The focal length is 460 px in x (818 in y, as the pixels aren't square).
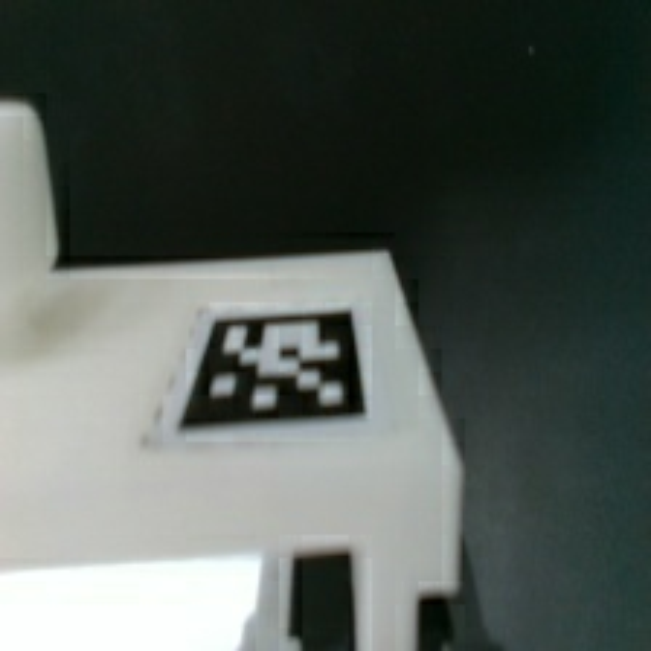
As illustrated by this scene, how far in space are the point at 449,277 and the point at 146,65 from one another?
7.0cm

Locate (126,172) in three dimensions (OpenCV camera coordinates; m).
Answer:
(-0.043, -0.017, 0.097)

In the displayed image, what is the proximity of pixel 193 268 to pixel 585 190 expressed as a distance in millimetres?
88

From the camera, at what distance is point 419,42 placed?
9.7cm

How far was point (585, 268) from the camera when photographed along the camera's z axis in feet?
0.35

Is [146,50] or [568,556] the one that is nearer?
[146,50]

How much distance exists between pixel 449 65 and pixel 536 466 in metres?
0.06

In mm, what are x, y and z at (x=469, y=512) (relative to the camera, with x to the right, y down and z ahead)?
(35, 27, 115)

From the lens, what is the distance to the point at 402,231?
10.3 centimetres

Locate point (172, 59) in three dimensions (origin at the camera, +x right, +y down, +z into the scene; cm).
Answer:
(-3.2, -3.0, 9.4)

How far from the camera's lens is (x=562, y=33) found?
3.86 inches

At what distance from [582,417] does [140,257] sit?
4.16 inches

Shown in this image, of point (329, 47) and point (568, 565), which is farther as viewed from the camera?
point (568, 565)

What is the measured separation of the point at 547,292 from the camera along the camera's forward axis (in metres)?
0.11

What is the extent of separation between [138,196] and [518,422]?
9.2 centimetres

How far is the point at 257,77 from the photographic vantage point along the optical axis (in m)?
0.10

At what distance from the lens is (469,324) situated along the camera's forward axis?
107 mm

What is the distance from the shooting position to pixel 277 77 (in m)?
0.10

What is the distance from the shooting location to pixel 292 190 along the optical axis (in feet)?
0.33

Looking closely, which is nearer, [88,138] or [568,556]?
[88,138]

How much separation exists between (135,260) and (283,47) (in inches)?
1.62
